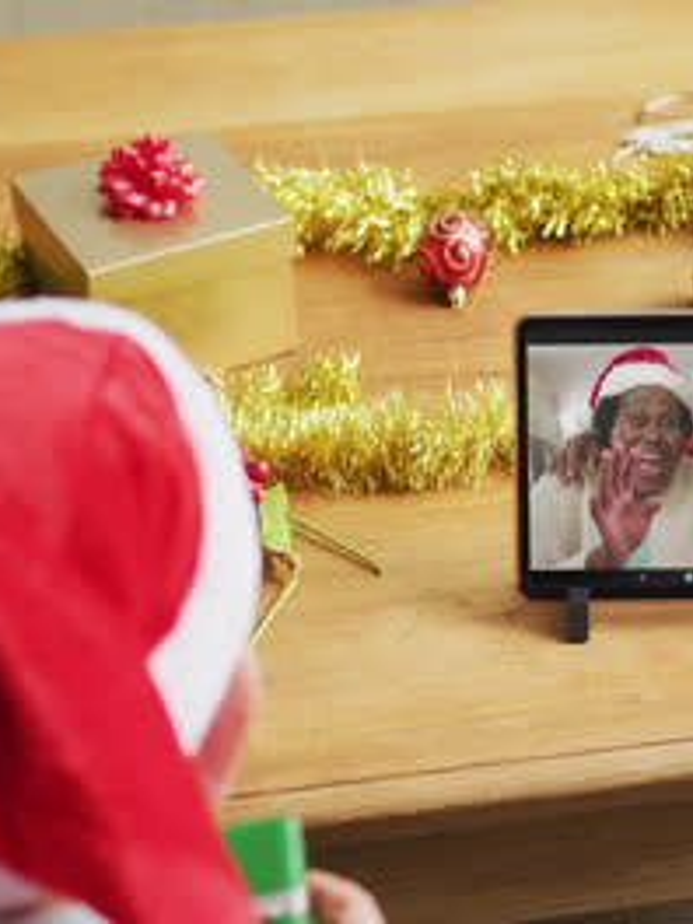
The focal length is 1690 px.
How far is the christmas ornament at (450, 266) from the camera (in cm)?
137.1
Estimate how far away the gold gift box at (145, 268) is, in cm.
128.5
